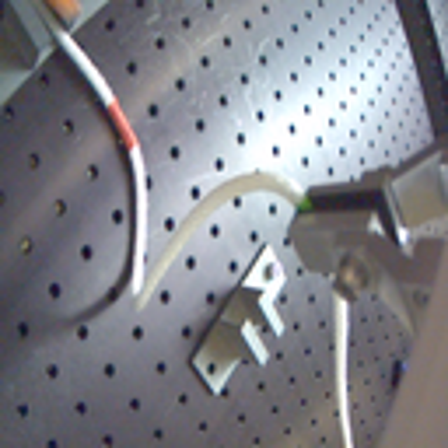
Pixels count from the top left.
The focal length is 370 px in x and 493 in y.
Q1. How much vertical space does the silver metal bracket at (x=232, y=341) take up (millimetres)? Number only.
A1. 29

